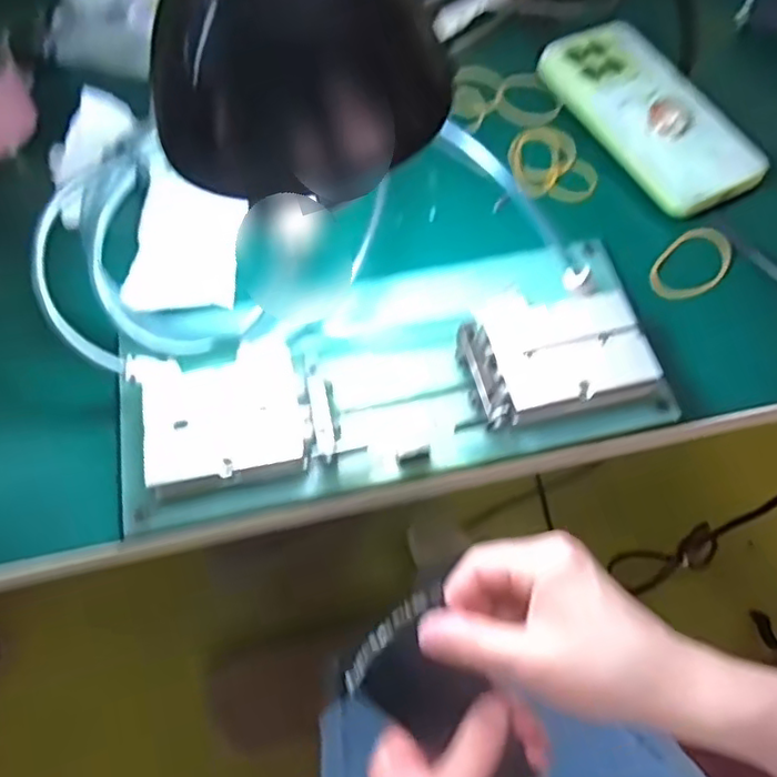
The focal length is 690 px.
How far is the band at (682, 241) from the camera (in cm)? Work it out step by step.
Edges: (660, 298), (724, 234)
True size ≈ 5.3 cm
Size in pixels = √((724 - 660)² + (298 - 234)²) = 91 px
Depth = focal length · true size / size in pixels = 690 · 5.3 / 91 = 40.2 cm
